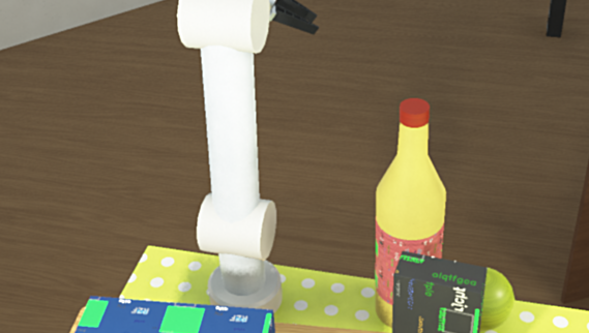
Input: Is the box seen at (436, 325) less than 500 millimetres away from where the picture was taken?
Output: nope
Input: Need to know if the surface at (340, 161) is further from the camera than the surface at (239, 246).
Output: yep
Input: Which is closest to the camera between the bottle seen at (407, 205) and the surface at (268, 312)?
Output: the surface at (268, 312)
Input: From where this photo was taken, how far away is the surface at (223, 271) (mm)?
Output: roughly 1031 millimetres
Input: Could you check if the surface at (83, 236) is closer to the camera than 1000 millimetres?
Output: nope
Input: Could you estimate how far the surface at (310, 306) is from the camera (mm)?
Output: roughly 1069 millimetres
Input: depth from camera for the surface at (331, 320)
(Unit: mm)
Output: roughly 1050 millimetres
